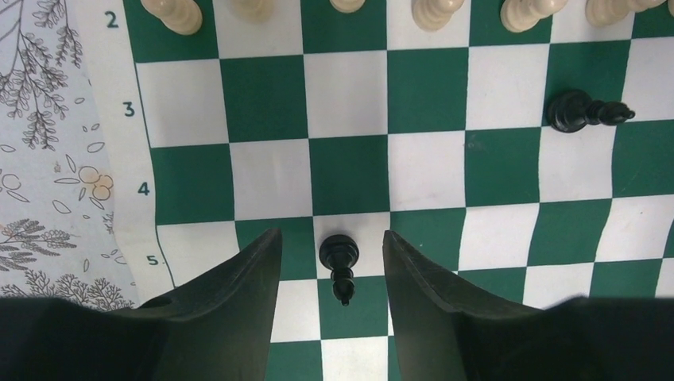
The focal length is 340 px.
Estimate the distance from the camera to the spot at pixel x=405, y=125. Approx. 159 mm.
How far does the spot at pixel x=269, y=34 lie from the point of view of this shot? Approx. 148 mm.
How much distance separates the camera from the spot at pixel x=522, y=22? Approx. 143 mm.
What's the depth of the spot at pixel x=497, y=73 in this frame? Approx. 155 mm.
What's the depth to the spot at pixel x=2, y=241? Approx. 168 mm.
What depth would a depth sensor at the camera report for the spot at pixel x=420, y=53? Approx. 152 mm.
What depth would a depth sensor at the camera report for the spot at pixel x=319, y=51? Approx. 150 mm.
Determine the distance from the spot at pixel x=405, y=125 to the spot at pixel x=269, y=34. Approx. 73 mm.
